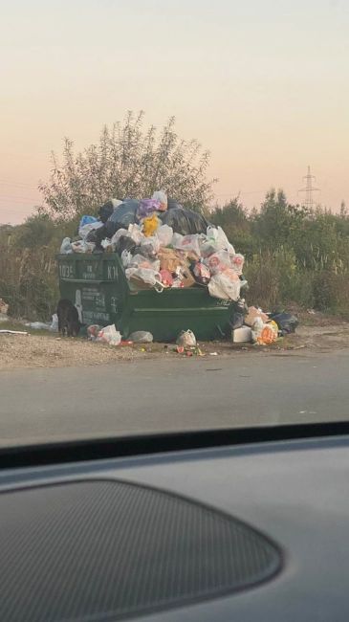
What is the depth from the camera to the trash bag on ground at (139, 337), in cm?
1175.0
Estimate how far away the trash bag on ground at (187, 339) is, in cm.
1173.4
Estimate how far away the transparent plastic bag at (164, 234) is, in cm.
1252.3
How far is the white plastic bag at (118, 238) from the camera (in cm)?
1247.7
